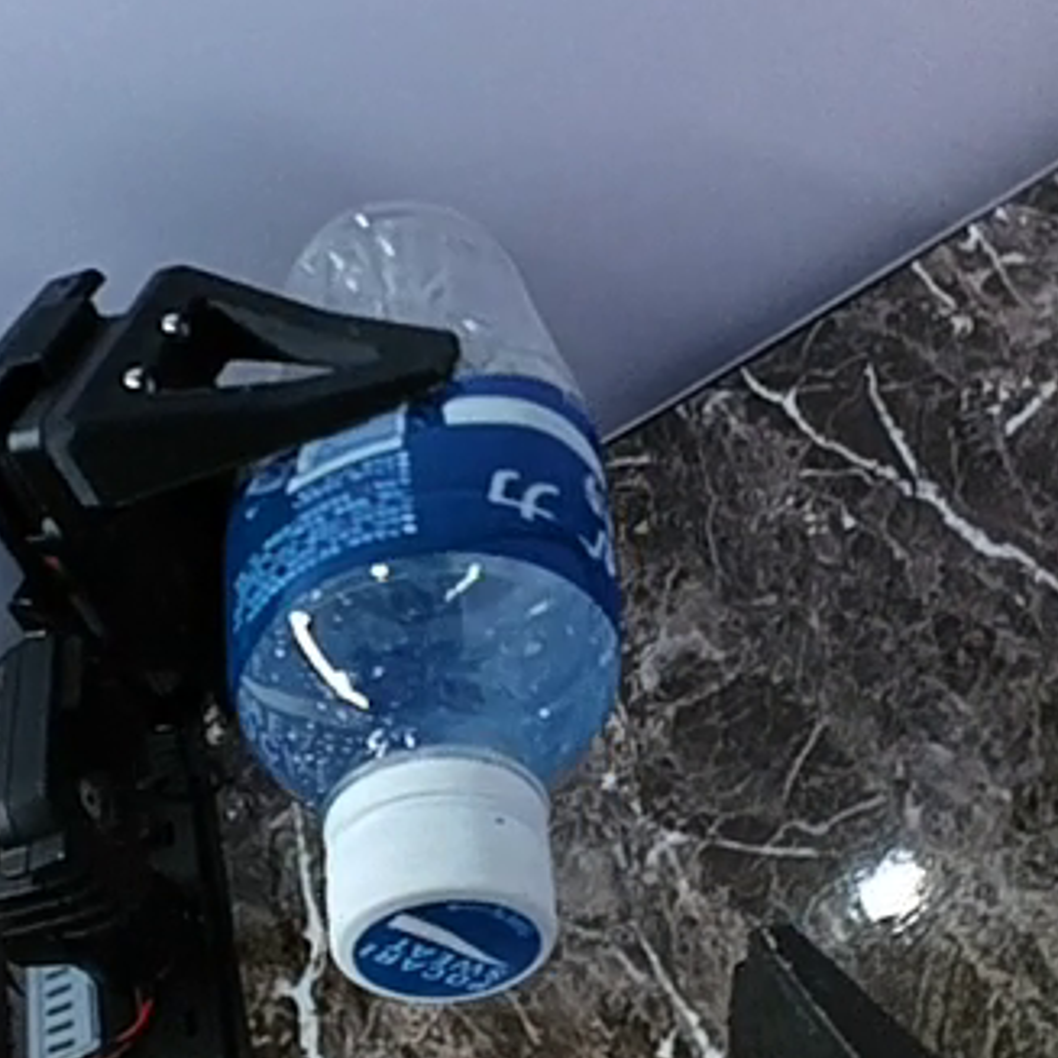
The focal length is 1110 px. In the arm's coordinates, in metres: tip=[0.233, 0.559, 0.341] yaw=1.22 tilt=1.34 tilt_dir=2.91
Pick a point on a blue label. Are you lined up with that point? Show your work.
Blue label: pixel (441, 946)
Spot straight below the gripper: below the picture
Gap right in the picture: about -0.008 m
Gap up in the picture: about 0.018 m
Picture right, in the arm's axes = (cos(yaw), sin(yaw)) = (cos(1.22), sin(1.22)) = (0.344, 0.939)
Picture up, in the arm's axes = (-sin(yaw), cos(yaw)) = (-0.939, 0.344)
Move = gap right * picture right + gap up * picture up = -0.008 * (0.344, 0.939) + 0.018 * (-0.939, 0.344) = (-0.020, -0.001) m
New position = tip + move = (0.233, 0.559) + (-0.020, -0.001) = (0.213, 0.558) m
Length of the move = sqrt((-0.020)^2 + (-0.001)^2) = 0.02002 m
Lined up (within 0.02 m)? 0.02002 >= 0.02, so no
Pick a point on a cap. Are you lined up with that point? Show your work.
Cap: pixel (435, 839)
Spot straight below the gripper: below the picture
Gap right in the picture: about -0.004 m
Gap up in the picture: about 0.029 m
Picture right, in the arm's axes = (cos(yaw), sin(yaw)) = (cos(1.22), sin(1.22)) = (0.344, 0.939)
Picture up, in the arm's axes = (-sin(yaw), cos(yaw)) = (-0.939, 0.344)
Move = gap right * picture right + gap up * picture up = -0.004 * (0.344, 0.939) + 0.029 * (-0.939, 0.344) = (-0.029, 0.006) m
New position = tip + move = (0.233, 0.559) + (-0.029, 0.006) = (0.204, 0.565) m
Length of the move = sqrt((-0.029)^2 + 0.006^2) = 0.030 m
Lined up (within 0.02 m)? 0.030 >= 0.02, so no
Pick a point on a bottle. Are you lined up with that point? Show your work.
Bottle: pixel (418, 558)
Spot straight below the gripper: below the picture
Gap right in the picture: about -0.003 m
Gap up in the picture: about 0.075 m
Picture right, in the arm's axes = (cos(yaw), sin(yaw)) = (cos(1.22), sin(1.22)) = (0.344, 0.939)
Picture up, in the arm's axes = (-sin(yaw), cos(yaw)) = (-0.939, 0.344)
Move = gap right * picture right + gap up * picture up = -0.003 * (0.344, 0.939) + 0.075 * (-0.939, 0.344) = (-0.071, 0.023) m
New position = tip + move = (0.233, 0.559) + (-0.071, 0.023) = (0.162, 0.582) m
Length of the move = sqrt((-0.071)^2 + 0.023^2) = 0.075 m
Lined up (within 0.02 m)? 0.075 >= 0.02, so no
